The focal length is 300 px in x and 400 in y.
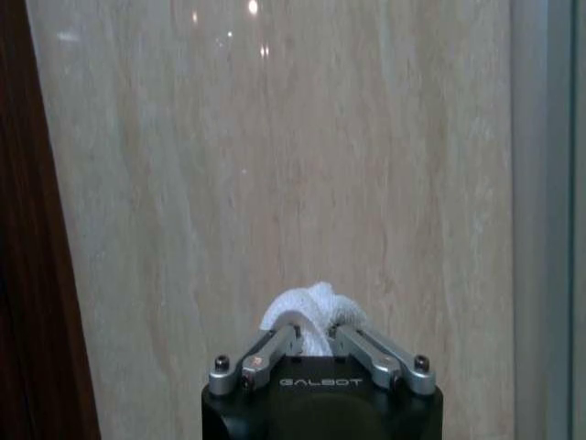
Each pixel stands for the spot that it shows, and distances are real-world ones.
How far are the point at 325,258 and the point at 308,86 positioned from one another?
0.141 meters

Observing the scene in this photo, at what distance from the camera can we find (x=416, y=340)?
0.340 meters

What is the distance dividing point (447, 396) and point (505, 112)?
0.814ft

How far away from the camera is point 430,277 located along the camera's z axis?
13.14 inches

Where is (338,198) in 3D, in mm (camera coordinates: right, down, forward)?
(46, -21, 326)

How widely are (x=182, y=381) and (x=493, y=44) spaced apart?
444mm

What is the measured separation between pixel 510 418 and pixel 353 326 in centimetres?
30.5

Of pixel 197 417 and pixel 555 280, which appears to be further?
pixel 197 417

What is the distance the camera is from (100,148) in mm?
324

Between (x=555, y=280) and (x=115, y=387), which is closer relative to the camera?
(x=555, y=280)

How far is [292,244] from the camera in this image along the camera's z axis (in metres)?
0.331

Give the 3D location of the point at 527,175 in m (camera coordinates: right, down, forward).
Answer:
(0.240, -0.038, 0.306)

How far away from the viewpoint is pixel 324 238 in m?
0.330

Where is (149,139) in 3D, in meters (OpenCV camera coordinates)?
(-0.161, -0.069, 0.322)

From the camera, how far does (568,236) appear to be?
287mm

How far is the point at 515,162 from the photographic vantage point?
31.7cm

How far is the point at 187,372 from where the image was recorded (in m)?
0.345

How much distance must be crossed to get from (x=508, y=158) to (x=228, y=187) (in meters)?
0.307

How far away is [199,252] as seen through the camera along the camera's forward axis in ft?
1.091

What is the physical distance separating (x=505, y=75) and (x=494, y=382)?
0.260 m
